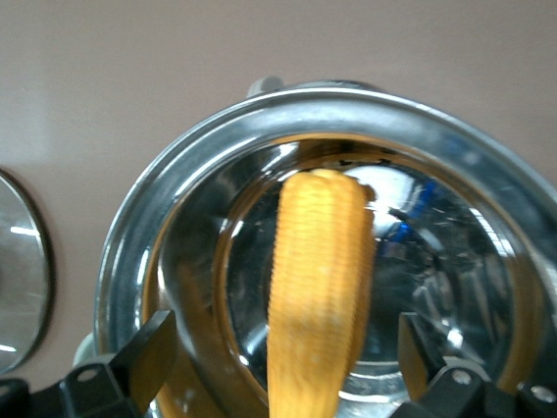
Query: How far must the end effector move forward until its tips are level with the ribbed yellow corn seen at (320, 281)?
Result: Approximately 2.7 centimetres.
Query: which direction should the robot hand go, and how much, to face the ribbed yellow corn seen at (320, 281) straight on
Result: Slide 1.3 centimetres to the right and 0.8 centimetres up.
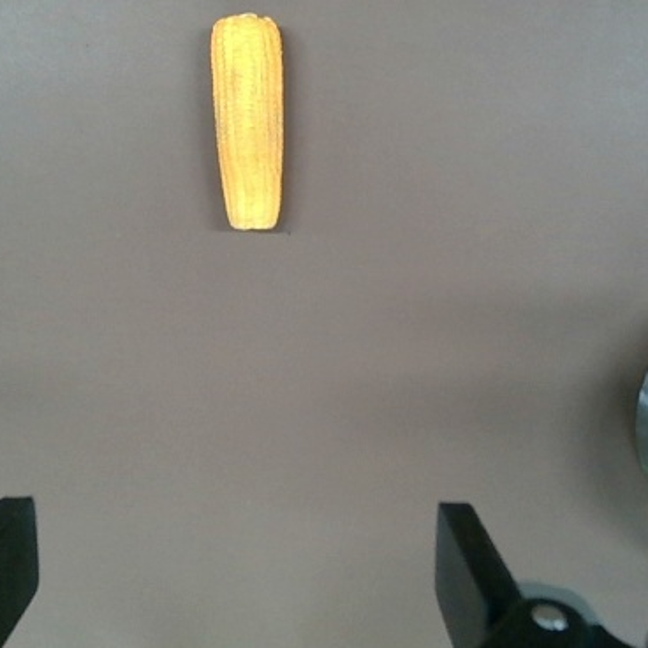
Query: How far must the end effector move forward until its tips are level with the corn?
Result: Approximately 33.9 centimetres.
